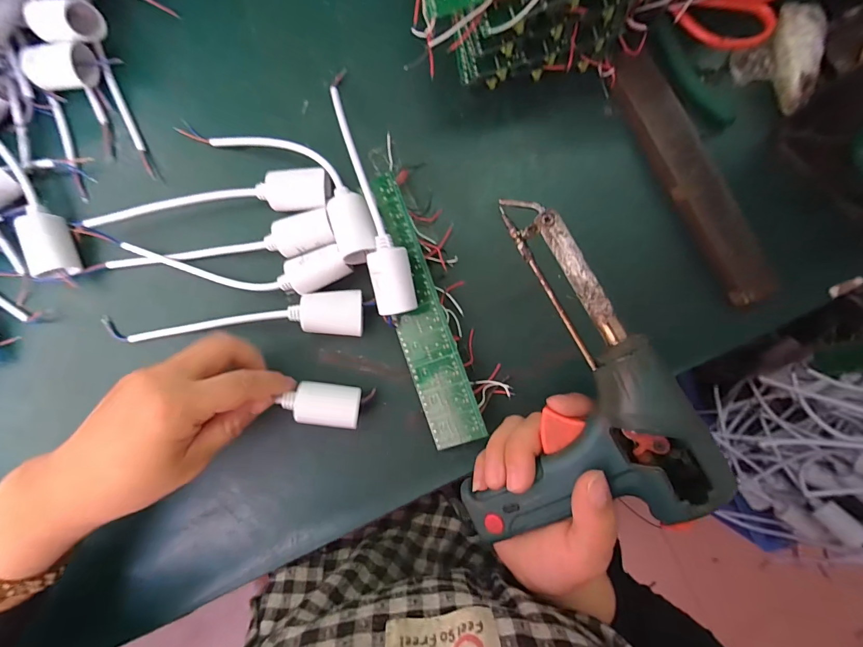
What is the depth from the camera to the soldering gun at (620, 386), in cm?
22.3
